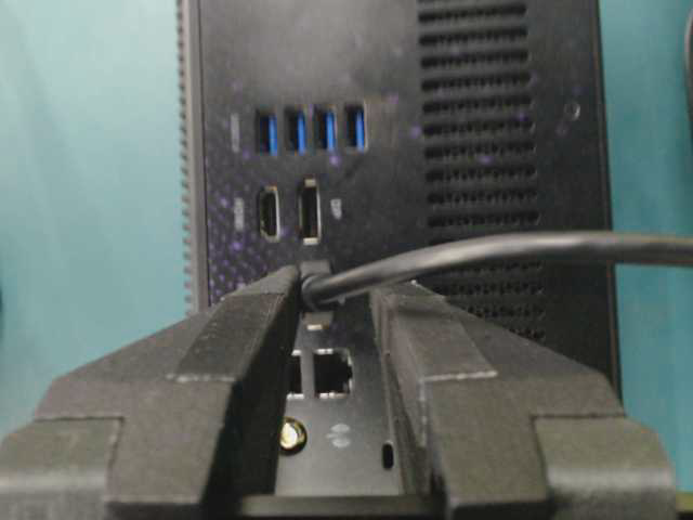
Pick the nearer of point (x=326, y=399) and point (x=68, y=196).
Point (x=326, y=399).
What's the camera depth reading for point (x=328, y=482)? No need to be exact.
Around 8 in.
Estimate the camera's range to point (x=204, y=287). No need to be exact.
Around 8 in.
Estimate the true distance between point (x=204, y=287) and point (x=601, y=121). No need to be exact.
Around 5 in.
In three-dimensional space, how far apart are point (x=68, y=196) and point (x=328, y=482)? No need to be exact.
Around 11 in.
